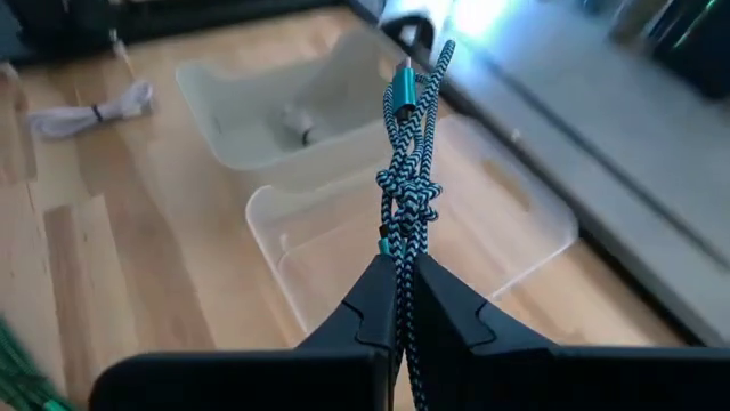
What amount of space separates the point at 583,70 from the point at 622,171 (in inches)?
30.75

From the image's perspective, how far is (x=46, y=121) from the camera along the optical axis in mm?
346

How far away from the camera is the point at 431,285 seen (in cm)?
8.2

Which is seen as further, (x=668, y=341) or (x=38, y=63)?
(x=38, y=63)

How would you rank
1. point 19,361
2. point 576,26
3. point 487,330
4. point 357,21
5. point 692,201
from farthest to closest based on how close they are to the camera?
1. point 576,26
2. point 692,201
3. point 357,21
4. point 19,361
5. point 487,330

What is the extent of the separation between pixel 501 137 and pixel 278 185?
10.02 inches

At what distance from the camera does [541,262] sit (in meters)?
0.329

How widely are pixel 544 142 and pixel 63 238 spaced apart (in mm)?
1756

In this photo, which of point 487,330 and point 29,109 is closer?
point 487,330

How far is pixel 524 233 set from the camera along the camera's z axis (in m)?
0.346

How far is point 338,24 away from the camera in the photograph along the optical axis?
1.737ft

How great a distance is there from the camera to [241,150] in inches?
14.44

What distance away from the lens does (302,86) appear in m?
0.395

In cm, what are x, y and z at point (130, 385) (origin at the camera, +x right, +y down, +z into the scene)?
(-2.3, 1.7, 3.6)

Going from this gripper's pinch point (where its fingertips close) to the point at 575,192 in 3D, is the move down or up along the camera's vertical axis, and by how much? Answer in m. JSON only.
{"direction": "up", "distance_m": 0.033}

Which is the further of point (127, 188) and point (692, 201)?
point (692, 201)

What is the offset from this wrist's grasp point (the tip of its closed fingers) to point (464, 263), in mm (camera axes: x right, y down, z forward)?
(70, 30, 211)

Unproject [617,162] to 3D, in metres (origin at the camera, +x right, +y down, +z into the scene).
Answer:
(1.136, -0.205, 1.699)

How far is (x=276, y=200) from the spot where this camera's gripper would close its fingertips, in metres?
0.170

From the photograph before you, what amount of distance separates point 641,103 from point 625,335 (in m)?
2.215

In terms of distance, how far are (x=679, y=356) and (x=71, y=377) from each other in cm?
32.0

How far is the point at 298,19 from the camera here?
52.5cm

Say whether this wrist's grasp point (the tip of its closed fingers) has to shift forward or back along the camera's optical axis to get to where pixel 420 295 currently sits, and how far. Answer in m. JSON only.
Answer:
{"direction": "back", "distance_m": 0.024}

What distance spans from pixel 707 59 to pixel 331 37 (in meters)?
2.510

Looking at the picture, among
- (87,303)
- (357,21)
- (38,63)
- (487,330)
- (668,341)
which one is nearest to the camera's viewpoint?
(487,330)

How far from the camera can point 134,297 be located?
27.5cm

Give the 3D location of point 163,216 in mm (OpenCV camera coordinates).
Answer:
(-179, 8, 318)
